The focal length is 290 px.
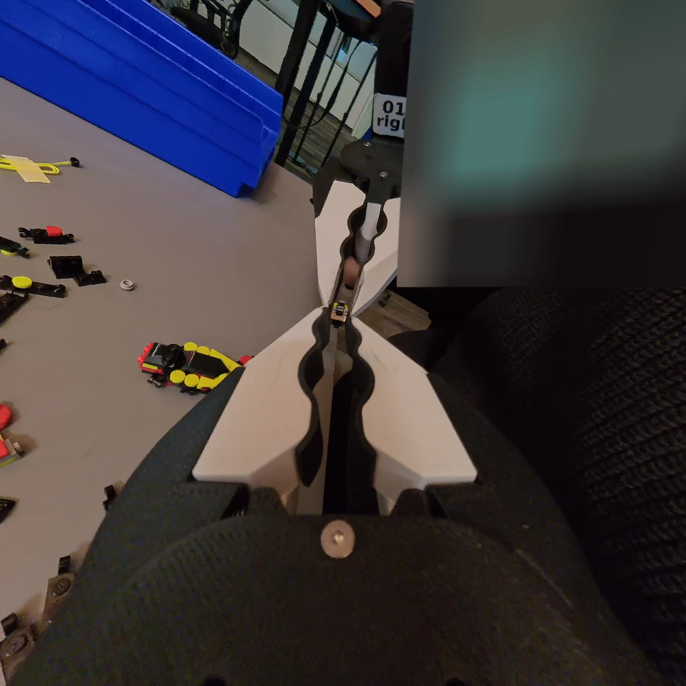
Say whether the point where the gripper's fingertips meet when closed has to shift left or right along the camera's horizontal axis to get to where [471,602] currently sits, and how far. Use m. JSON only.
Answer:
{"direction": "right", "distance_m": 0.019}

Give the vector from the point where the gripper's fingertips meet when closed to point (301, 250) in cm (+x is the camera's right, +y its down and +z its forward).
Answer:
(-5.6, -10.9, 23.4)

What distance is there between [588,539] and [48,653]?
0.165 metres

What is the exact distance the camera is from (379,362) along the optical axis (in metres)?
0.099

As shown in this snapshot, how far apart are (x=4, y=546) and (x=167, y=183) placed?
34.1cm

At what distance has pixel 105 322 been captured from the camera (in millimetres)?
191

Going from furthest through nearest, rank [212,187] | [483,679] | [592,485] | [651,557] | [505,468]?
[212,187] → [592,485] → [651,557] → [505,468] → [483,679]

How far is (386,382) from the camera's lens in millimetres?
90

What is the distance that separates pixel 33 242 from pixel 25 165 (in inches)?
3.72

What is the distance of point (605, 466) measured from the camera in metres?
0.121

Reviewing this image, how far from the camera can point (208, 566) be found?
4.7 cm

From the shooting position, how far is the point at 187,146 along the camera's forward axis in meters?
0.338

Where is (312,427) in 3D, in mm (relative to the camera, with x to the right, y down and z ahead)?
(-8, 22, 75)

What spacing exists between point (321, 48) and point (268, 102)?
2.116 metres

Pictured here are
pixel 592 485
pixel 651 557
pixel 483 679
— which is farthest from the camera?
pixel 592 485

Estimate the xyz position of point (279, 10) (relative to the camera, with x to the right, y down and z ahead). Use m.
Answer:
(-0.834, -4.350, 3.762)

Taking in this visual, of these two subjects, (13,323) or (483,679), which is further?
(13,323)

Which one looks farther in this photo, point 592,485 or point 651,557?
point 592,485

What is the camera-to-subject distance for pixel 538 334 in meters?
0.184

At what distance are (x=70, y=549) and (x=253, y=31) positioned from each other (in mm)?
5879

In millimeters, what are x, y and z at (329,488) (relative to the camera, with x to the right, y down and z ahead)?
(-9, 101, 199)

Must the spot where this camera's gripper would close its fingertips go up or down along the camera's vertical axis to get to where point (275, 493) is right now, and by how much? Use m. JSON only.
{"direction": "down", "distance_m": 0.046}

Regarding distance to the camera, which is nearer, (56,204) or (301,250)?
(56,204)

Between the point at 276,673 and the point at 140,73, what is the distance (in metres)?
0.444

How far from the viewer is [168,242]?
0.268m

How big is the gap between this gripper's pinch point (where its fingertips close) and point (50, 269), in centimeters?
20.4

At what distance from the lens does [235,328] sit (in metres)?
0.245
